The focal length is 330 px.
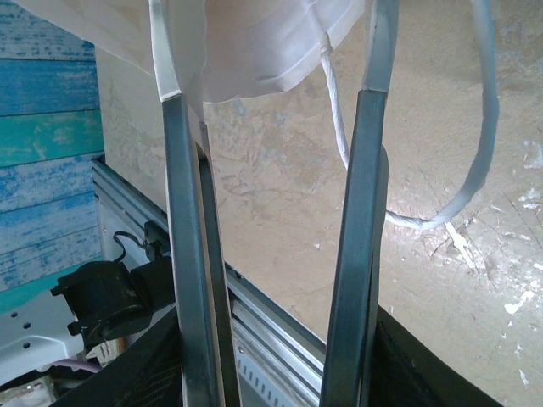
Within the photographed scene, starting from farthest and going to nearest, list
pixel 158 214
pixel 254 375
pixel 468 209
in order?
1. pixel 158 214
2. pixel 254 375
3. pixel 468 209

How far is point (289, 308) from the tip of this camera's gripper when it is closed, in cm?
24.4

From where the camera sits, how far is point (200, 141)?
0.093 metres

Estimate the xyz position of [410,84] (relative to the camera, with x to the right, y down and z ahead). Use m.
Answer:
(0.082, -0.070, 0.196)

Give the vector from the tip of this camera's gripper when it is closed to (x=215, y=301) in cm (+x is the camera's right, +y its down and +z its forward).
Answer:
(-1.6, -0.7, -0.9)

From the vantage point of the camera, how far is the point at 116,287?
365mm

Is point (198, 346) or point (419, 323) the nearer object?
point (198, 346)

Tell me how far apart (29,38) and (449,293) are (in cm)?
61.2

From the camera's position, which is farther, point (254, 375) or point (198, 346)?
point (254, 375)

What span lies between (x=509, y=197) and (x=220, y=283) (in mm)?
168

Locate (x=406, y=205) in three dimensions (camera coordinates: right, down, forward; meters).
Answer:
(0.089, 0.003, 0.218)

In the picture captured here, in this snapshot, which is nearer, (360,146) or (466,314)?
(360,146)

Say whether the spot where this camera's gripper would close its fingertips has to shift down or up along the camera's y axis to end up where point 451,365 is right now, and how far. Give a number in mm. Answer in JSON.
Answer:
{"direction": "down", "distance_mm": 79}

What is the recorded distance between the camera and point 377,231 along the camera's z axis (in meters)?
0.079

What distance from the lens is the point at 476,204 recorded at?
18.8 cm

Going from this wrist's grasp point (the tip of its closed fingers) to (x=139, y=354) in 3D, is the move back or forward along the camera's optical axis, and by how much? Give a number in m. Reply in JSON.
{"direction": "back", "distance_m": 0.028}

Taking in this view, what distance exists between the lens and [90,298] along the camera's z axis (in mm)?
348

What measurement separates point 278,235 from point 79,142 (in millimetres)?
469

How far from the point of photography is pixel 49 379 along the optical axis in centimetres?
33.6

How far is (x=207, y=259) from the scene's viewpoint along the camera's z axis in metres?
0.082

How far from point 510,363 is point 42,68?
654mm

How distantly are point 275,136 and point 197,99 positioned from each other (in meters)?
0.191

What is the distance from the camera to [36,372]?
32.7 cm

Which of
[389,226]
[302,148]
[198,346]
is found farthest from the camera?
[302,148]

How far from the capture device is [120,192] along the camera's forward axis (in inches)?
22.11

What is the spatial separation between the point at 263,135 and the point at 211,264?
0.713 ft

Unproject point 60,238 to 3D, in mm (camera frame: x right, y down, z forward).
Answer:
(-410, 72, 641)
